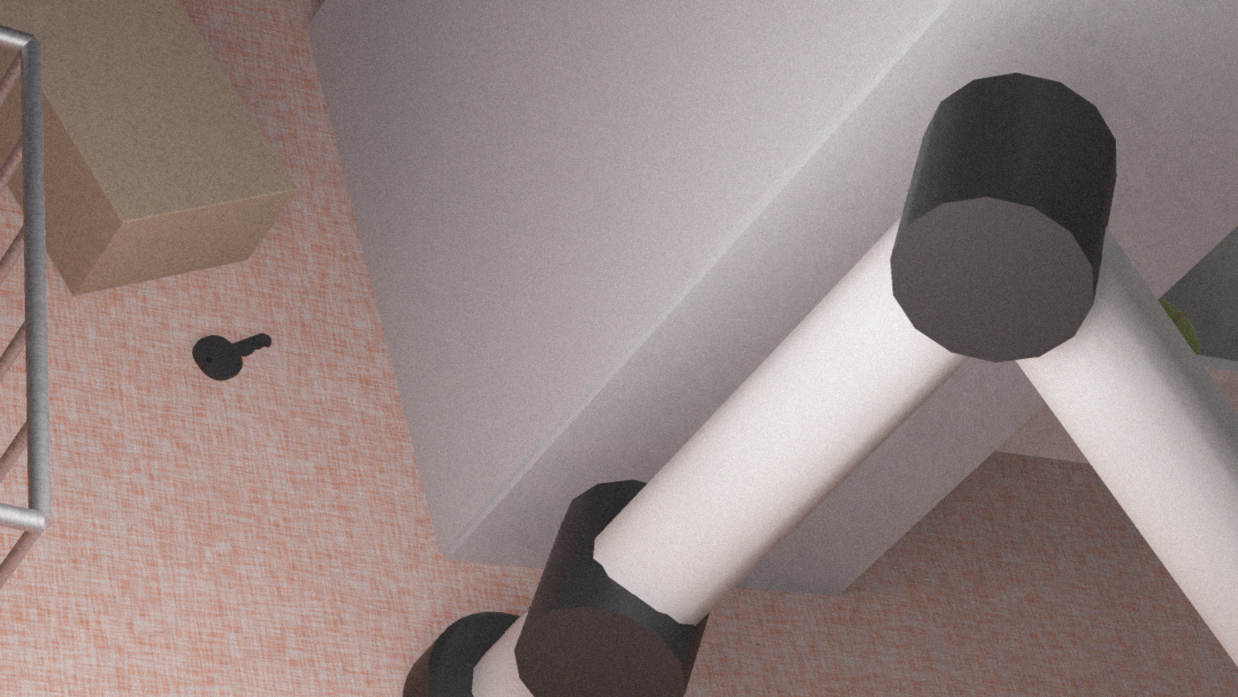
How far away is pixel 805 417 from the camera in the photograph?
1.25 m

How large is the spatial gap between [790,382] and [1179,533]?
17.7 cm

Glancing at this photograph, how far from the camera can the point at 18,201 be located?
1.52m

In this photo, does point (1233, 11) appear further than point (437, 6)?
No

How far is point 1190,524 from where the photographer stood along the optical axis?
1.22 meters

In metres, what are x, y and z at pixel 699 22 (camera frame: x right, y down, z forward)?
(0.038, -0.157, 1.394)

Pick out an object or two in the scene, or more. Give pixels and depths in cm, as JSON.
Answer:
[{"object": "key", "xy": [225, 355], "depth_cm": 152.9}]

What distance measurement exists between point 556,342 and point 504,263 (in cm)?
7.1

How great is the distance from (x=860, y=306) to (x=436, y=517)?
389 millimetres

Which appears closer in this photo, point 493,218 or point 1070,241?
point 1070,241

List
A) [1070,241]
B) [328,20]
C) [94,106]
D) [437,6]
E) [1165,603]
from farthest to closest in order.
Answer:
[1165,603]
[328,20]
[437,6]
[94,106]
[1070,241]

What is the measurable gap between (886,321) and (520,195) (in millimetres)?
344

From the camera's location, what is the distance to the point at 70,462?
143.4cm

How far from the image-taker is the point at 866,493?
5.204 feet

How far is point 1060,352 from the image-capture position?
1.19m

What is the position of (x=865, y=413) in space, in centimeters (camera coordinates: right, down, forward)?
(10.6, 2.8, 124.4)

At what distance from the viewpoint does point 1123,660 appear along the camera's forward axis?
1.79 m

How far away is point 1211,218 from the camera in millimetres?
1443
